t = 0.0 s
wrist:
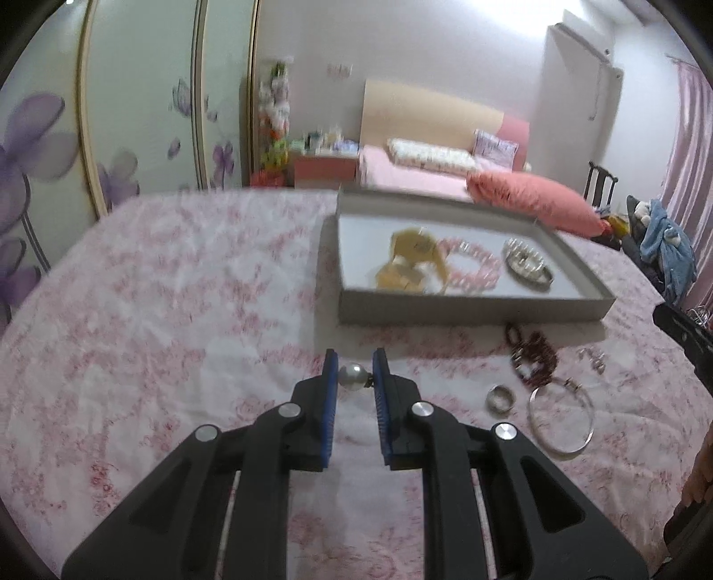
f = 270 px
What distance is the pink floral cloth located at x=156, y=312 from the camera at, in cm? 18.5
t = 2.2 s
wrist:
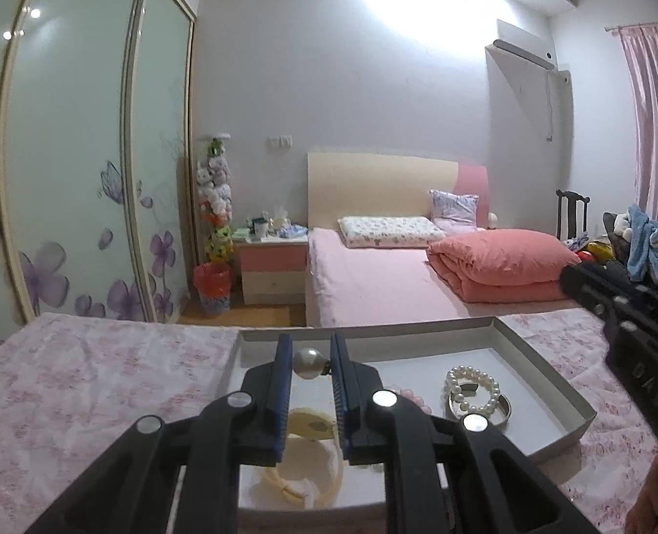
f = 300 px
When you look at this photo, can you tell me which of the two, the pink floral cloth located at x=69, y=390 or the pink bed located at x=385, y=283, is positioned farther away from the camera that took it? pink bed
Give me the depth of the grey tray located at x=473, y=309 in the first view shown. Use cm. 19.8
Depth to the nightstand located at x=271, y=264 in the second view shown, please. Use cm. 192.6
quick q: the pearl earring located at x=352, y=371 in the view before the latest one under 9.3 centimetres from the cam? No
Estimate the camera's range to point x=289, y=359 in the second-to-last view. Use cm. 17.4
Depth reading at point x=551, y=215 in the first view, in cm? 101.8
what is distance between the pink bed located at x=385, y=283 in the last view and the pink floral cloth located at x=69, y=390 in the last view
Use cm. 123.5
